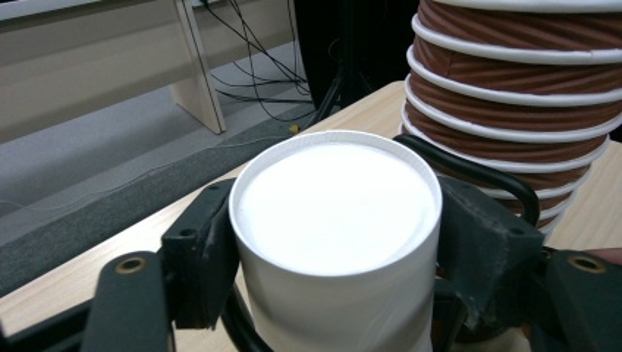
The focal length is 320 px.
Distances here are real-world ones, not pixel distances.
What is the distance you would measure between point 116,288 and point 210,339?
17.7 cm

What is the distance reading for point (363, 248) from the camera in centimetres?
7.5

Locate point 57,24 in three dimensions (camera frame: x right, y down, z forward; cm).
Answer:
(-84.6, -51.0, 105.7)

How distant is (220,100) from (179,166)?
2.019ft

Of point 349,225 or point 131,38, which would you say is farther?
point 131,38

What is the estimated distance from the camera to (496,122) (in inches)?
4.61

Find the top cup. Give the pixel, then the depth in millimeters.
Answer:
(336, 220), 82 millimeters

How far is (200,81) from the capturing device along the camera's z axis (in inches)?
56.91

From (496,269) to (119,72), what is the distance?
146.4cm

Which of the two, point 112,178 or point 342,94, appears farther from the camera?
point 112,178

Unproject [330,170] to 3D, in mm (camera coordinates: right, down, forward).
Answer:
(6, -2, 96)

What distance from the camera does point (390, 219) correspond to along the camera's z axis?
3.18 inches

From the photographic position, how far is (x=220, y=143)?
62.79 inches

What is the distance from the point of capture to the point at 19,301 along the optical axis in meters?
0.247

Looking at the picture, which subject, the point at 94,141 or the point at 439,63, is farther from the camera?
the point at 94,141

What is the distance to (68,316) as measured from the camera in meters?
0.063

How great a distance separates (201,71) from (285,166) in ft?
4.840

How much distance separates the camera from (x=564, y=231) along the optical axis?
0.815ft
